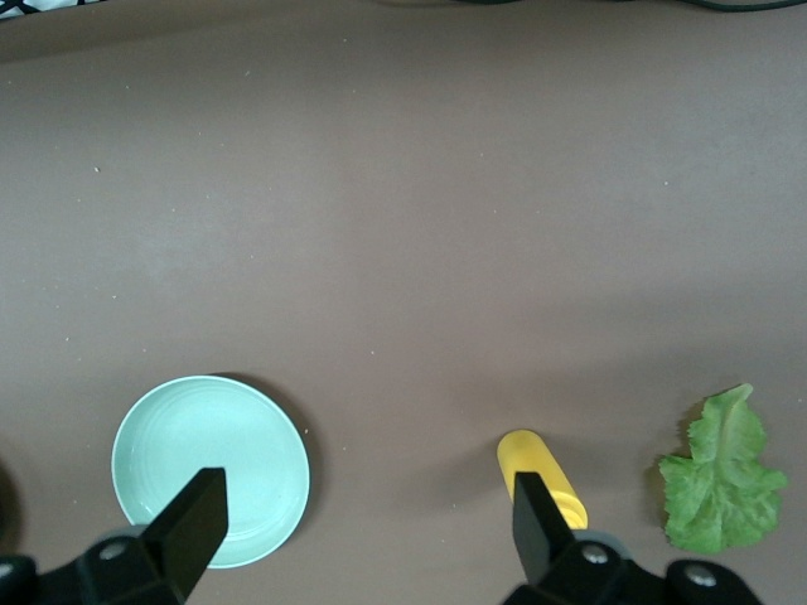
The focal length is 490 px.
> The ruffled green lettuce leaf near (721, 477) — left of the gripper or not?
no
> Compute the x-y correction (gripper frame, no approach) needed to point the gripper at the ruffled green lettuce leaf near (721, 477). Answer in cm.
right 31.6, down 14.0
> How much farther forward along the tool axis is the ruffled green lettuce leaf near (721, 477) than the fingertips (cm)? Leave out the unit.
28.2
